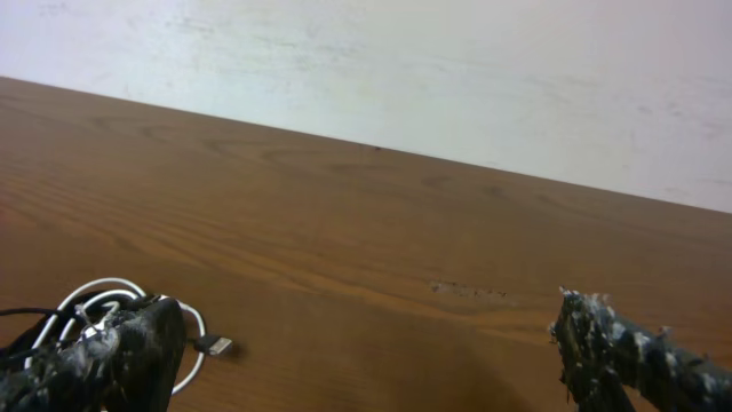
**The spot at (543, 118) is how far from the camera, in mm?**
539

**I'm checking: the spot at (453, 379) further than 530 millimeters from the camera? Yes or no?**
no

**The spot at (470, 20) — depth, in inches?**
20

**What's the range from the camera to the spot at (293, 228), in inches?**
16

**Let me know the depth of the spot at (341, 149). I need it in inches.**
23

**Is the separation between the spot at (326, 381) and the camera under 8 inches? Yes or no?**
no

